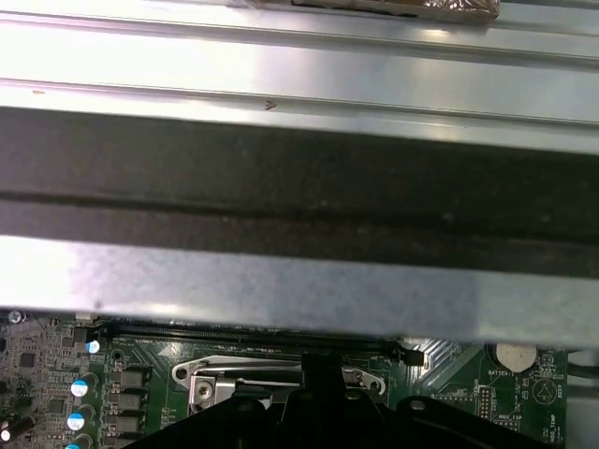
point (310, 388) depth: 118 mm
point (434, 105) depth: 217 mm
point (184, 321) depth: 35 mm
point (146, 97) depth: 214 mm
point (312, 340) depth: 180 mm
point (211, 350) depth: 179 mm
